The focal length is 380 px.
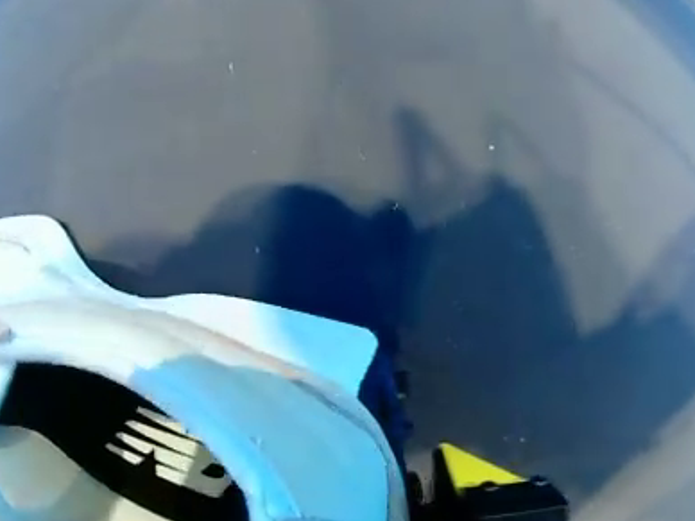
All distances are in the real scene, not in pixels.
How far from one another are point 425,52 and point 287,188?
0.285ft

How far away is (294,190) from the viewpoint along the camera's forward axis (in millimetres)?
145

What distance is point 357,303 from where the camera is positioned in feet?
0.471

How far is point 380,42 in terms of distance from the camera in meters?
0.150

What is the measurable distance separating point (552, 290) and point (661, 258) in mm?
79

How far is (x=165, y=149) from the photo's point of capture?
0.144m

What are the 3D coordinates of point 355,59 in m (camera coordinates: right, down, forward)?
(0.001, -0.088, 0.149)

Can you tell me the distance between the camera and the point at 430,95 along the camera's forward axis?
0.149 metres

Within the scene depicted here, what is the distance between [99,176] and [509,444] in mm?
221

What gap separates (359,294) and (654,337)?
158mm

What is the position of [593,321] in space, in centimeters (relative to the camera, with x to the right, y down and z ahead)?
(11.3, 2.6, 14.7)

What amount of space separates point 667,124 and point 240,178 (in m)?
0.235

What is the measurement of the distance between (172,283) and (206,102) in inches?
3.02

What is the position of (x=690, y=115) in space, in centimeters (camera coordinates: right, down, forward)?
(21.7, -10.6, 15.7)

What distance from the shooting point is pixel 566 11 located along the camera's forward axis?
156 mm

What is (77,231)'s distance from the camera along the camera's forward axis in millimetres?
141

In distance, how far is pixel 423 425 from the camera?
142 millimetres

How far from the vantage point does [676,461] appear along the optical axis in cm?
14.5
